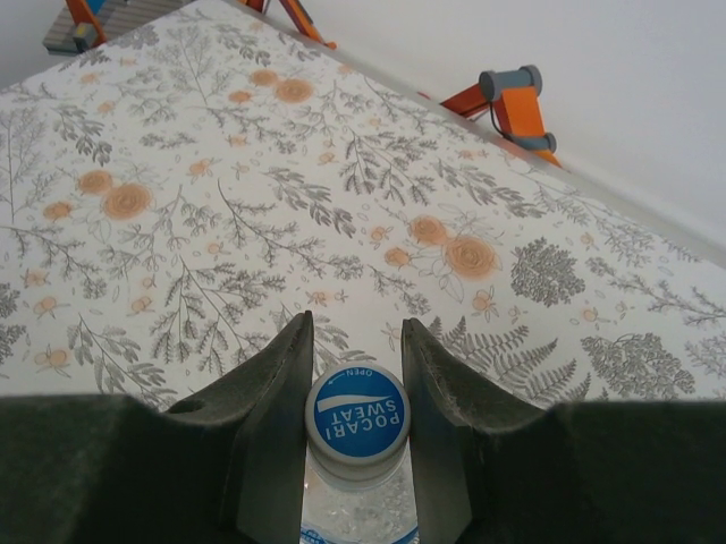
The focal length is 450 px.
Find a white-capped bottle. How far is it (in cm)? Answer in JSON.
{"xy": [359, 481], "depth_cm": 12.1}
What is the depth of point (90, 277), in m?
0.34
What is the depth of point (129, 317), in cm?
32.1
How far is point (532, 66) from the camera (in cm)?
39.9
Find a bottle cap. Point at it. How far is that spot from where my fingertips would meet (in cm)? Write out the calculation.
Where the fingertips would meet: at (359, 327), depth ≈ 14.9 cm
Bottle cap: at (356, 407), depth ≈ 12.3 cm
Forward = object depth - fingertip depth = 12.3 - 14.9 = -2.6 cm
Right of the fingertips ≈ -0.1 cm
Down from the fingertips ≈ 1.9 cm
Distance = sqrt(forward^2 + right^2 + down^2) = sqrt((-2.6)^2 + (-0.1)^2 + 1.9^2) = 3.2 cm
